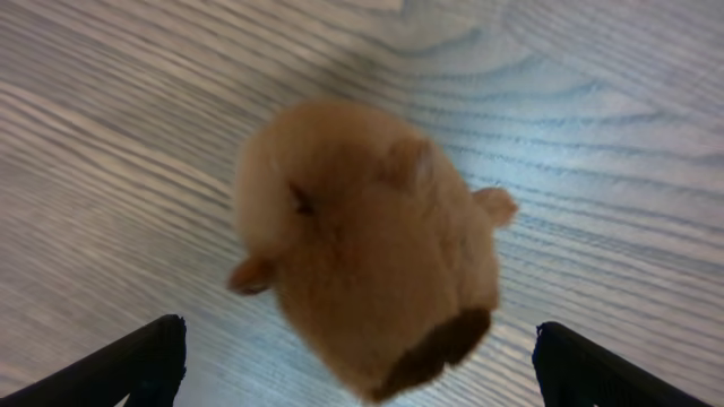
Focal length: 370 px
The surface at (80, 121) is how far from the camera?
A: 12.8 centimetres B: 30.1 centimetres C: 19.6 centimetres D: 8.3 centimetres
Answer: C
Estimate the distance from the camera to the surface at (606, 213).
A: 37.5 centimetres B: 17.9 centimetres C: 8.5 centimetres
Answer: B
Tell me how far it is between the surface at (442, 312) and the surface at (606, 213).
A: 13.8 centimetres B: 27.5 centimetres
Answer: A
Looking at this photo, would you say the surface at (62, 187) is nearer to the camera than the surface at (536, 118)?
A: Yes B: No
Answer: B
